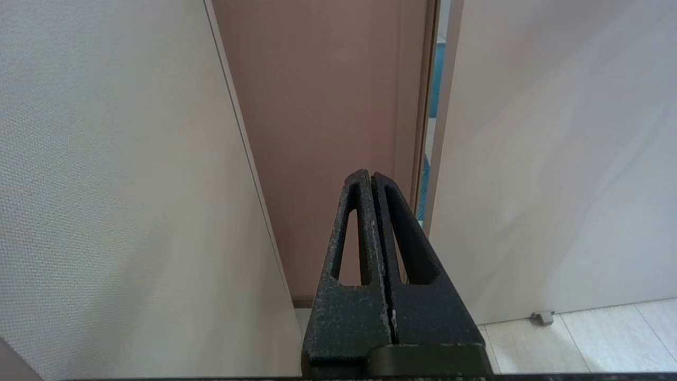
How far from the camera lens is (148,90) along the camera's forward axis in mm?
283

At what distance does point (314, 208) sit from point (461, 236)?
32.4 cm

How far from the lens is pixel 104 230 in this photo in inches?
8.84

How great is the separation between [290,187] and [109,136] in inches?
20.41

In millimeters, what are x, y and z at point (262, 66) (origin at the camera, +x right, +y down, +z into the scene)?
(-129, -218, 582)

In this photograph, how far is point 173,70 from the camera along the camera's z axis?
32.7cm

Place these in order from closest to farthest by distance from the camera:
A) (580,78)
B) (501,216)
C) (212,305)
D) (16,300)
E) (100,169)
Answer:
(16,300) < (100,169) < (212,305) < (580,78) < (501,216)

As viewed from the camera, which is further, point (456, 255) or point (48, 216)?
point (456, 255)

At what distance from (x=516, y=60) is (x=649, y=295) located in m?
0.799

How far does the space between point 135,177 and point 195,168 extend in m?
0.105

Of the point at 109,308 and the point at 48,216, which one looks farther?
the point at 109,308

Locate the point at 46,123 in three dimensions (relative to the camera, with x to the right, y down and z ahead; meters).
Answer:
(-0.159, -0.039, 0.184)

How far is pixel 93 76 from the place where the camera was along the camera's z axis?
221 millimetres

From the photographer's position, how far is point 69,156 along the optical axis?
0.198m

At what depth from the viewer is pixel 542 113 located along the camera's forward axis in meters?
0.502

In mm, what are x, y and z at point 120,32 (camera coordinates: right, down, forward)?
(-161, -120, 250)

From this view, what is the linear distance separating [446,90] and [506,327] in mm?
672

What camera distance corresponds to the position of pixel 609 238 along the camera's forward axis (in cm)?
69.3

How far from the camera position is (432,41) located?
502 millimetres

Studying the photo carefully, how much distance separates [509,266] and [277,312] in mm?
497

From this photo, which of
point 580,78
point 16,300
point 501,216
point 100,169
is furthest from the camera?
point 501,216

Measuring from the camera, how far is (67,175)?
0.645 feet

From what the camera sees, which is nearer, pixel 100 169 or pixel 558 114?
pixel 100 169
